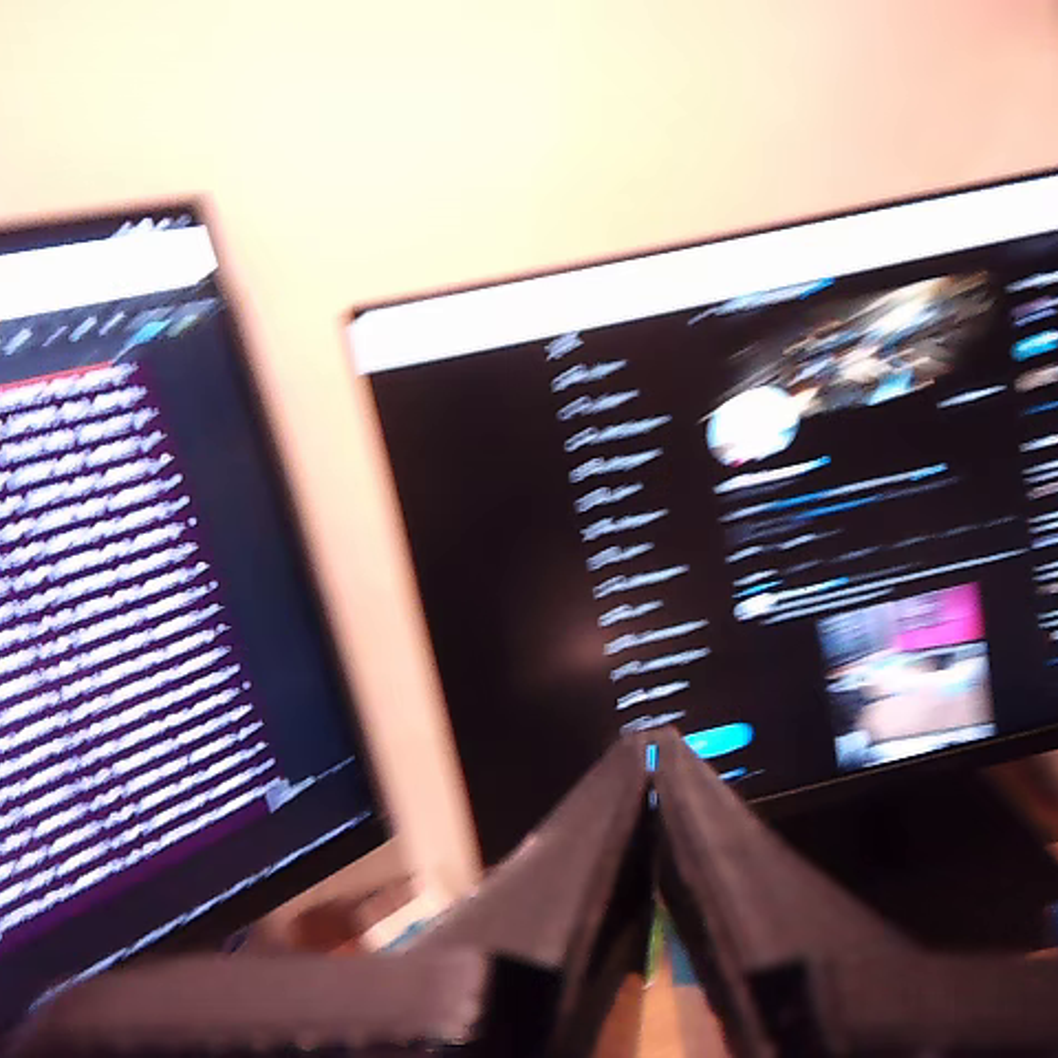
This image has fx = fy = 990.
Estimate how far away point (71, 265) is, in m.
0.467
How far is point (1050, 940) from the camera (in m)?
0.599
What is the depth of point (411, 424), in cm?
49.4
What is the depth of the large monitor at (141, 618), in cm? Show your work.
Real span ≈ 37.3 cm
Edge pixels: (141, 212), (141, 948)
Span in pixels = 948 − 212 = 736 px
Depth = focal length × real span / span in pixels = 990 × 37.3 / 736 = 50.2 cm
